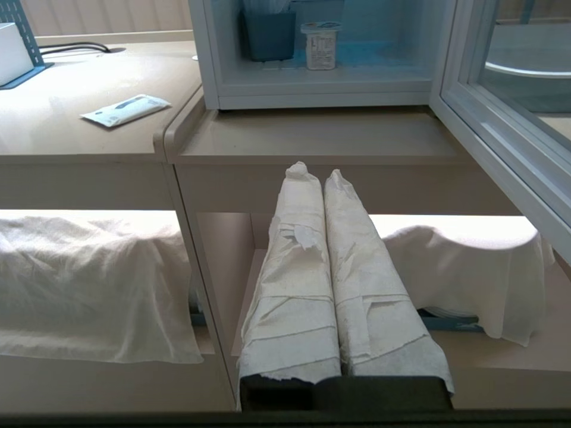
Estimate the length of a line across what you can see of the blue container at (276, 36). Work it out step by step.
Physical span ≈ 8.2 cm
Edge pixels: (246, 38), (294, 36)
Span in the image = √((294 - 246)² + (38 - 36)²) = 48 px
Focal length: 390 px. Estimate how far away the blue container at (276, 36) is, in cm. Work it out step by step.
Depth = focal length · physical span / span in the image = 390 · 8.2 / 48 = 66.6 cm
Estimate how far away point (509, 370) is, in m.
0.805
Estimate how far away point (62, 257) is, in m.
0.873
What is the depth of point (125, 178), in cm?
57.4
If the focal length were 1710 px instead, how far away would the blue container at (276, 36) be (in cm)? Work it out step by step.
Depth = focal length · physical span / span in the image = 1710 · 8.2 / 48 = 292.1 cm
